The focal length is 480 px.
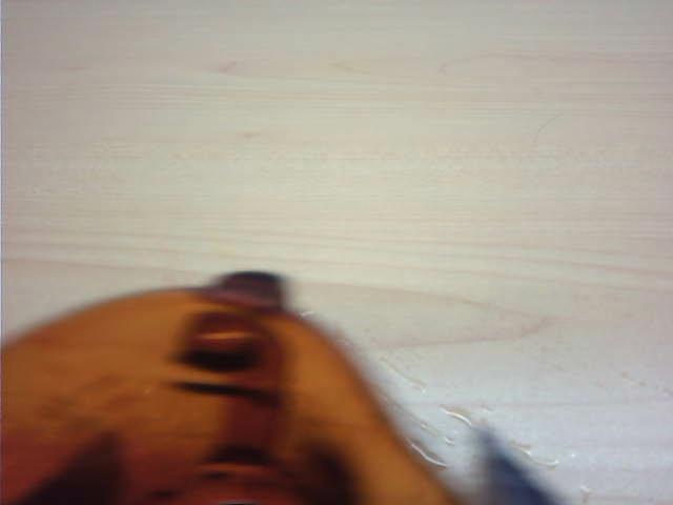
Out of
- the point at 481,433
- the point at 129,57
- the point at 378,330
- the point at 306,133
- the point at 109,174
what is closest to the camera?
the point at 481,433

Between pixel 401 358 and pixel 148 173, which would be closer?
pixel 401 358

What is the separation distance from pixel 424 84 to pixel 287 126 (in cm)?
8.7

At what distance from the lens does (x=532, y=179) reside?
0.659 ft

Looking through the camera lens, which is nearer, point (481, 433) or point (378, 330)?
point (481, 433)

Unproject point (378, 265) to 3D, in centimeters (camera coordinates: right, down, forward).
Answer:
(1.2, 0.5, 16.5)

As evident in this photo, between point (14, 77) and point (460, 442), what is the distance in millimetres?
328

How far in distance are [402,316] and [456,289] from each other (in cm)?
2.2

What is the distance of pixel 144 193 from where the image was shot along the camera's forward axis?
0.656 ft

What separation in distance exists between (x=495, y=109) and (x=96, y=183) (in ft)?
0.64

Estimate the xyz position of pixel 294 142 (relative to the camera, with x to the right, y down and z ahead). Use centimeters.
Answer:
(-2.3, -5.2, 22.9)

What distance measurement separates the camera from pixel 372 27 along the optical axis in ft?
1.13

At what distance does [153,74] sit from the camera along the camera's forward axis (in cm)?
29.2

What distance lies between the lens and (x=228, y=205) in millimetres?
193

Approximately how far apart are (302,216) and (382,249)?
0.04m

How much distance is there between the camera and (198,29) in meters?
0.35

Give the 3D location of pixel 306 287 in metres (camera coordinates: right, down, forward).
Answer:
(-0.012, 0.012, 0.158)

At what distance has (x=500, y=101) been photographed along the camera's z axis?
25.5 cm

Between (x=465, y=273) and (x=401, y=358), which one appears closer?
(x=401, y=358)

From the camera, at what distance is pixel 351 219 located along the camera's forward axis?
184 millimetres

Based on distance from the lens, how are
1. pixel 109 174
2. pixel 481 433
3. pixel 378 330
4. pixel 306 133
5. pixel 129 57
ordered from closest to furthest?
pixel 481 433, pixel 378 330, pixel 109 174, pixel 306 133, pixel 129 57

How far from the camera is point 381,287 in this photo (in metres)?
0.16
